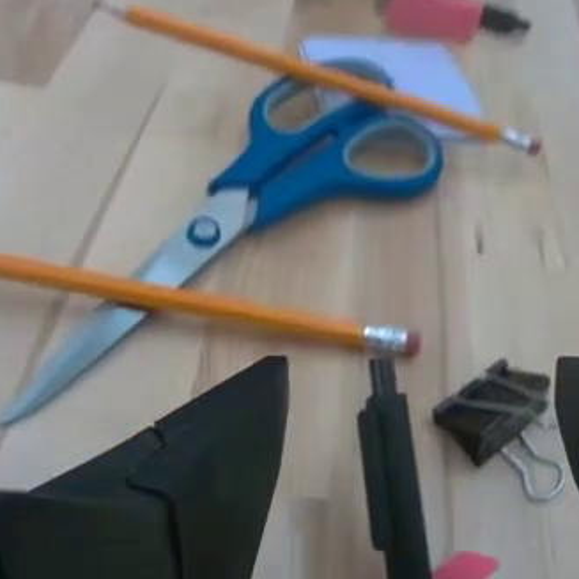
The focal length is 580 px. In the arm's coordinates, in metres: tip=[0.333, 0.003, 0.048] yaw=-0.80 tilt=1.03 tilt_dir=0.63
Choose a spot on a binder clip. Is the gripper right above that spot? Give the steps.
Binder clip: at (498, 406)
Going straight down, the gripper lands at: (387, 431)
Gap right in the picture ~ 0.041 m
Gap up in the picture ~ 0.023 m
Picture right, in the arm's axes = (cos(yaw), sin(yaw)) = (cos(-0.80), sin(-0.80)) = (0.697, -0.717)
Picture up, in the arm's axes = (-sin(yaw), cos(yaw)) = (0.717, 0.697)
Move = gap right * picture right + gap up * picture up = 0.041 * (0.697, -0.717) + 0.023 * (0.717, 0.697) = (0.045, -0.013) m
New position = tip + move = (0.333, 0.003) + (0.045, -0.013) = (0.378, -0.010) m
Distance to move = sqrt(0.045**2 + (-0.013)**2) = 0.047 m
Lined up (within 0.02 m)? 0.047 >= 0.02, so no
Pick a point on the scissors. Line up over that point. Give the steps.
Scissors: at (293, 170)
Going straight down, the gripper lands at: (387, 431)
Gap right in the picture ~ -0.028 m
Gap up in the picture ~ 0.111 m
Picture right, in the arm's axes = (cos(yaw), sin(yaw)) = (cos(-0.80), sin(-0.80)) = (0.697, -0.717)
Picture up, in the arm's axes = (-sin(yaw), cos(yaw)) = (0.717, 0.697)
Move = gap right * picture right + gap up * picture up = -0.028 * (0.697, -0.717) + 0.111 * (0.717, 0.697) = (0.060, 0.097) m
New position = tip + move = (0.333, 0.003) + (0.060, 0.097) = (0.393, 0.100) m
Distance to move = sqrt(0.060**2 + 0.097**2) = 0.114 m
Already lined up (within 0.02 m)? 0.114 >= 0.02, so no
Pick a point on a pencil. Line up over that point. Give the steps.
Pencil: at (147, 18)
Going straight down, the gripper lands at: (387, 431)
Gap right in the picture ~ -0.092 m
Gap up in the picture ~ 0.164 m
Picture right, in the arm's axes = (cos(yaw), sin(yaw)) = (cos(-0.80), sin(-0.80)) = (0.697, -0.717)
Picture up, in the arm's axes = (-sin(yaw), cos(yaw)) = (0.717, 0.697)
Move = gap right * picture right + gap up * picture up = -0.092 * (0.697, -0.717) + 0.164 * (0.717, 0.697) = (0.053, 0.180) m
New position = tip + move = (0.333, 0.003) + (0.053, 0.180) = (0.386, 0.183) m
Distance to move = sqrt(0.053**2 + 0.180**2) = 0.188 m
Already lined up (within 0.02 m)? 0.188 >= 0.02, so no
